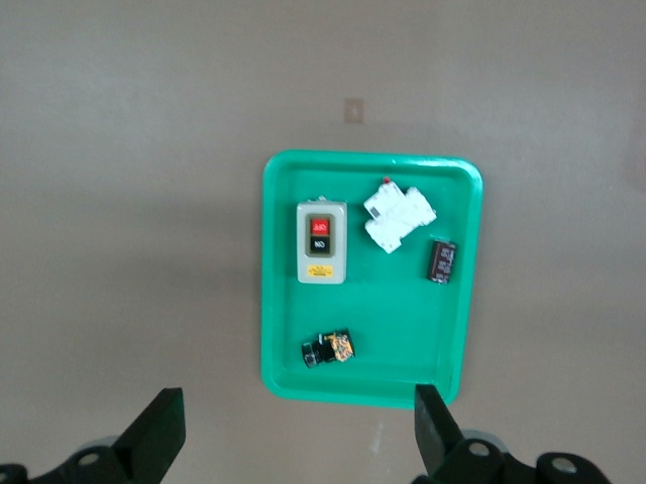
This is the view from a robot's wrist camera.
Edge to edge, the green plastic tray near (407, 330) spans 258 millimetres.
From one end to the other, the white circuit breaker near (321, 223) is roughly 101 millimetres.
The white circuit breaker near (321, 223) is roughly 56 millimetres across.
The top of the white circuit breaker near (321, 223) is 53 millimetres above the tabletop.
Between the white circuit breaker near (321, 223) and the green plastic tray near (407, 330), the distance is 191 millimetres.
